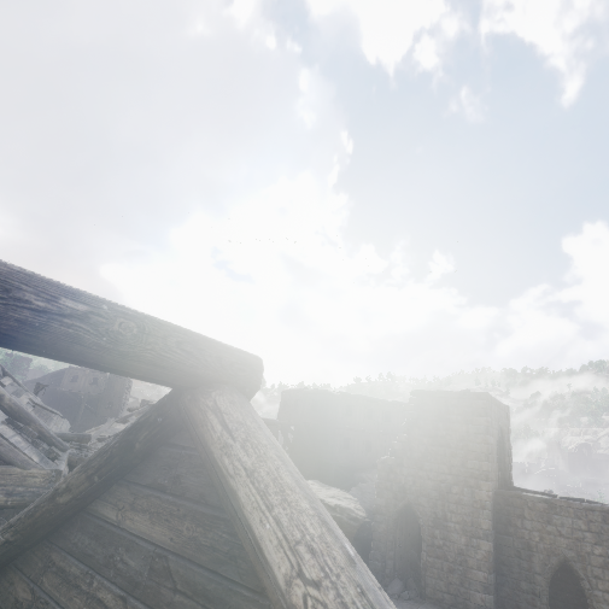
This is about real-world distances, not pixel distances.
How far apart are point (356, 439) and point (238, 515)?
112 feet

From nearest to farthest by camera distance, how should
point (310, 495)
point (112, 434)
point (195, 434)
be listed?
point (310, 495)
point (195, 434)
point (112, 434)

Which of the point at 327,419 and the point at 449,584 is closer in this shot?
the point at 449,584

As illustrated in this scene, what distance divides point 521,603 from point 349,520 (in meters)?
8.31

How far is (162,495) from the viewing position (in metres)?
2.83

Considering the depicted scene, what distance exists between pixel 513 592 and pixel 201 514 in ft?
69.8

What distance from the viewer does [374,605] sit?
167cm

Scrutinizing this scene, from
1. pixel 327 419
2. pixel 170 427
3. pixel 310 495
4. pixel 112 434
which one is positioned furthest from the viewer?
pixel 327 419

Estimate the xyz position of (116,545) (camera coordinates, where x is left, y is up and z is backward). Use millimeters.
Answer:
(1332, -1739, -2955)

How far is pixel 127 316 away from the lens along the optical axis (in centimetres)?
260

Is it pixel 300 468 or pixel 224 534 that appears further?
pixel 300 468

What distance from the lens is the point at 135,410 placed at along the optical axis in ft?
102

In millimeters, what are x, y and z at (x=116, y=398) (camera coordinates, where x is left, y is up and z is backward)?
(25466, -13024, -55764)

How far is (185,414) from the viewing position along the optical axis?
283 cm

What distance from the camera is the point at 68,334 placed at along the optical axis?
2.34m

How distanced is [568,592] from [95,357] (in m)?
25.2

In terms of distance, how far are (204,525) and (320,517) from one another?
827 mm

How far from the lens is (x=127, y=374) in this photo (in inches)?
105

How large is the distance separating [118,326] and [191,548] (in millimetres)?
1426

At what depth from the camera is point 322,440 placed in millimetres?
34453

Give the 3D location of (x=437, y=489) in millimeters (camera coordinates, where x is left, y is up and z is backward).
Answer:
(-6805, -9415, -19379)

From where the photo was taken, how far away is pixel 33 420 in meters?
13.8

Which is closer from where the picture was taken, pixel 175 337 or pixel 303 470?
pixel 175 337
